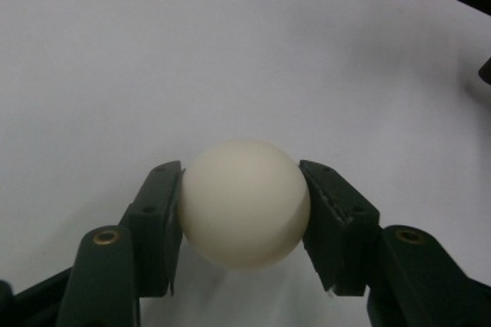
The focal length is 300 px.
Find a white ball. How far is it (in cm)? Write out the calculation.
Location: (244, 192)
Edge pixels: (244, 139), (244, 267)
Size in pixels = 267 - 139 = 128 px
Real size ≈ 3.2 cm
Depth = focal length × real size / size in pixels = 300 × 3.2 / 128 = 7.5 cm
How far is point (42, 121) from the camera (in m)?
0.14
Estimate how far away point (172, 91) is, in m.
0.17
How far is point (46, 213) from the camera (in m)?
0.12
